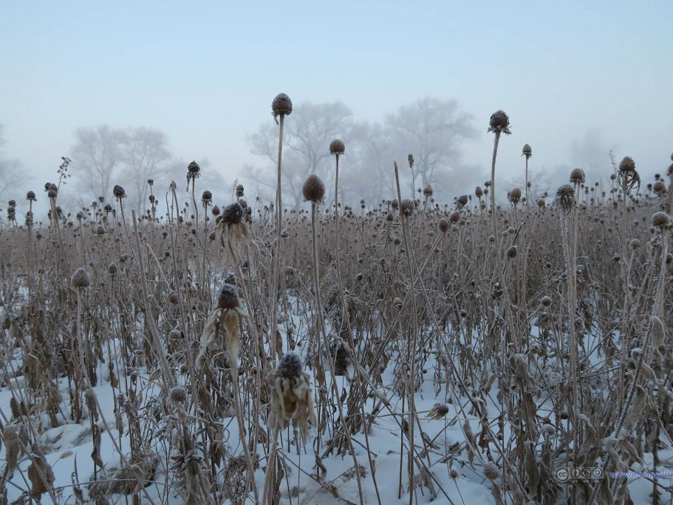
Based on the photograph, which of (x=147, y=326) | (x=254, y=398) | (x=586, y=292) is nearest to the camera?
(x=254, y=398)

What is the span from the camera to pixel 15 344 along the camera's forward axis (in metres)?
2.79

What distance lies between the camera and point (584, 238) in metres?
4.47

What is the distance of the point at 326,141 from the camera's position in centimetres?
3368

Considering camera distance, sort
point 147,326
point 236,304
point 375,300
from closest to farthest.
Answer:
point 236,304 → point 375,300 → point 147,326

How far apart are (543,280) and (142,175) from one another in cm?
3684

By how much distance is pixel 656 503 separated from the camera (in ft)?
4.68

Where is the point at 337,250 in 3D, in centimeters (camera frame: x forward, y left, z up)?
(139, -1, 1)

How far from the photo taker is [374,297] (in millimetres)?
2164

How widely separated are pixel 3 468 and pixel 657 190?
426cm

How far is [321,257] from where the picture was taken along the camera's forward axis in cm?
467

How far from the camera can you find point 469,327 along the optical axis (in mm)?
2594

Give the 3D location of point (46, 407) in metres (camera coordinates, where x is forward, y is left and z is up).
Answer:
(2.12, 1.60, -0.85)

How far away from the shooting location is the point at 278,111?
1195 mm

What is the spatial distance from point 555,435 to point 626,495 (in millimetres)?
233

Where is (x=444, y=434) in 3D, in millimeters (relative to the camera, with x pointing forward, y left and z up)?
(1926, -552, -929)

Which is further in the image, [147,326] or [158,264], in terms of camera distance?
[147,326]

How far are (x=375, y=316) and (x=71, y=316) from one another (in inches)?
84.1

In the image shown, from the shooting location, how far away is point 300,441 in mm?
1878

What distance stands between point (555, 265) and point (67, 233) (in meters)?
8.12

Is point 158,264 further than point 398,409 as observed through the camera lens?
No

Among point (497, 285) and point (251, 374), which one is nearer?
point (251, 374)

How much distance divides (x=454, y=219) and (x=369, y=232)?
345cm
